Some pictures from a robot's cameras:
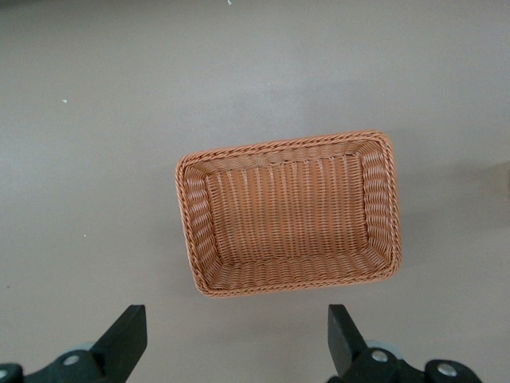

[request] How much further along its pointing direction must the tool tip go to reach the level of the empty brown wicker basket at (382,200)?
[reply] about 35 cm
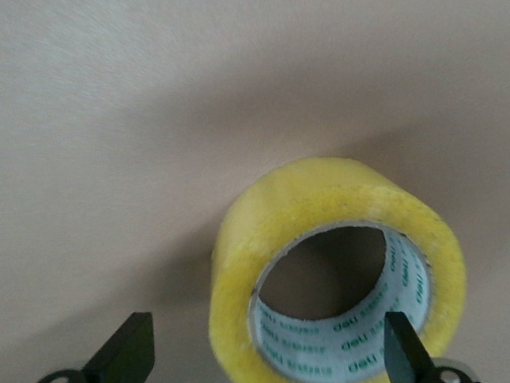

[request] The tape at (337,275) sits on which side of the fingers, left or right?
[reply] right
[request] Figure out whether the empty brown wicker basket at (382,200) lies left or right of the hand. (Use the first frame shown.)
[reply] right
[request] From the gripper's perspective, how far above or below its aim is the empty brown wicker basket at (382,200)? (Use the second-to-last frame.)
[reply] 2 cm up
